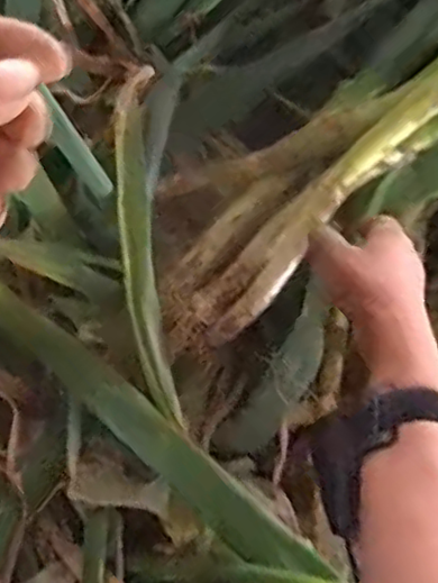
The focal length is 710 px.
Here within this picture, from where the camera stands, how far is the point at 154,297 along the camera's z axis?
58.4 cm

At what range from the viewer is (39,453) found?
608mm

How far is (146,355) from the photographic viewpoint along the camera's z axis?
1.872 ft

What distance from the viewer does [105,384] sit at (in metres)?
0.57

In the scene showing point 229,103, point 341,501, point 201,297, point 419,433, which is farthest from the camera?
point 229,103

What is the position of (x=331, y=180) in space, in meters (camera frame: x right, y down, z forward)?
(0.095, -0.096, 0.608)

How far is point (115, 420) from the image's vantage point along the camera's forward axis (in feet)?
1.89

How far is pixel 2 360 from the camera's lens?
64.2cm

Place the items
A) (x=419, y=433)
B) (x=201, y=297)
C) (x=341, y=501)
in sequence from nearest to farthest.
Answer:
(x=419, y=433) → (x=341, y=501) → (x=201, y=297)

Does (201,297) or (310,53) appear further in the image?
(310,53)

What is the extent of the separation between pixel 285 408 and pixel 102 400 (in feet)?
0.50

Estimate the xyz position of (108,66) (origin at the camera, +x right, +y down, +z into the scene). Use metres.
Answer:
(-0.109, -0.220, 0.667)

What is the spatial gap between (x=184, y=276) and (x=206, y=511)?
0.615 ft

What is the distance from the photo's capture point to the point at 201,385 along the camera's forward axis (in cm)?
61.0

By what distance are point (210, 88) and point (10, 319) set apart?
0.30 m

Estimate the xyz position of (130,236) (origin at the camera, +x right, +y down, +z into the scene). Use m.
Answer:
(-0.075, -0.047, 0.588)

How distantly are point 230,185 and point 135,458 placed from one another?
257 mm

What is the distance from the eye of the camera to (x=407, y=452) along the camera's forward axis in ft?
1.22

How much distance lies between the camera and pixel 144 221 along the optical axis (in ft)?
1.95

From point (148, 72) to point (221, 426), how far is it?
1.035 feet

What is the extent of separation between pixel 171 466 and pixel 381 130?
1.091 ft

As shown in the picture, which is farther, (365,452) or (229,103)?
(229,103)

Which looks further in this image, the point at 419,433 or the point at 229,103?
the point at 229,103
